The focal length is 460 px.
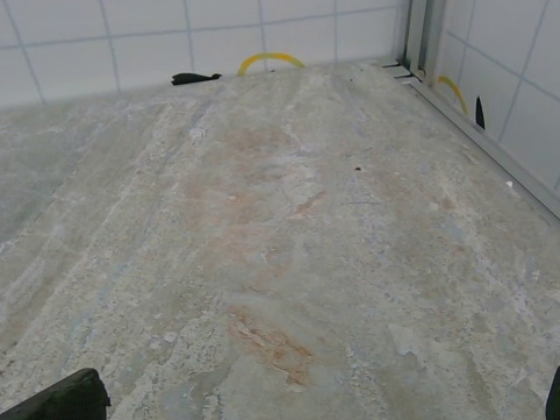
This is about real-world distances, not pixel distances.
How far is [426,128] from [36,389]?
306 mm

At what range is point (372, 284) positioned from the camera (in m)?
0.235

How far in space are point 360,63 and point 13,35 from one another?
31.8 centimetres

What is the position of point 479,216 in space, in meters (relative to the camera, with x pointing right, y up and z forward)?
(0.123, -0.004, 0.271)

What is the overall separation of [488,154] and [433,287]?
157mm

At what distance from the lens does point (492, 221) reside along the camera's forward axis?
10.52 inches

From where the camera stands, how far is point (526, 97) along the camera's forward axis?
37.5 centimetres

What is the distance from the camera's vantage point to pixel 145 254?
0.864ft

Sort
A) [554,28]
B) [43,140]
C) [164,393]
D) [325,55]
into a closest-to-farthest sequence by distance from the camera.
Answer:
1. [164,393]
2. [554,28]
3. [43,140]
4. [325,55]

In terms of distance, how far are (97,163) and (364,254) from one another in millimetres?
207

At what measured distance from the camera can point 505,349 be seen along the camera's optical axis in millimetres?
200

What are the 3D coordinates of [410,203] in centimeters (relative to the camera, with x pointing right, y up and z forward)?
(8.3, 0.4, 28.5)

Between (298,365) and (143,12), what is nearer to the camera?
(298,365)

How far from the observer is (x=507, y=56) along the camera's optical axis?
1.276 ft

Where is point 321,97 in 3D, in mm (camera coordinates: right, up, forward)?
(37, 100, 405)

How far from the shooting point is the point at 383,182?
0.304m

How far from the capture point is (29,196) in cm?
31.3

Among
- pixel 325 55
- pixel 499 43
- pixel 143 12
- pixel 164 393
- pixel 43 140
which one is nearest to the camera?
pixel 164 393

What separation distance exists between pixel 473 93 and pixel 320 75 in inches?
6.17

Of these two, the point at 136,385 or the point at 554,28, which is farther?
the point at 554,28

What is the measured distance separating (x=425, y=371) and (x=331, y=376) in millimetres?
42

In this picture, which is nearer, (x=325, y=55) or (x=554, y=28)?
(x=554, y=28)

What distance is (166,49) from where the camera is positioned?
18.05 inches
